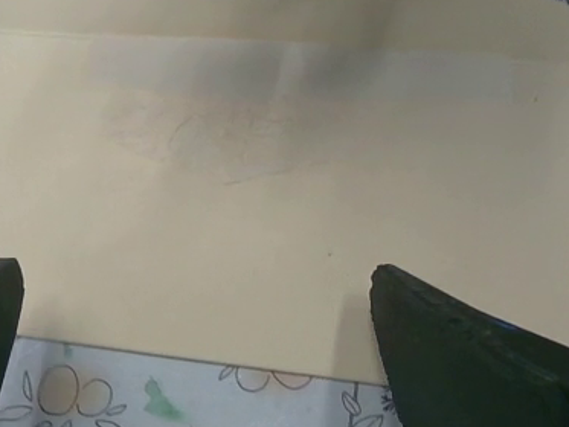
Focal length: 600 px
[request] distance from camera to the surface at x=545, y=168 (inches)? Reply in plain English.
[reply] Its depth is about 7.4 in.
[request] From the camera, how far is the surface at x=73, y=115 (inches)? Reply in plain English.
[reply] 7.5 in, roughly.
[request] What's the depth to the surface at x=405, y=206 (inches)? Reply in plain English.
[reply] 7.1 in, roughly.
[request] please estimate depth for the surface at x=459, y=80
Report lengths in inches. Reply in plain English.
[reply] 8.0 in or so.
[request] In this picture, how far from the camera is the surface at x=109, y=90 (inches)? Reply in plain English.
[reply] Roughly 7.7 in.
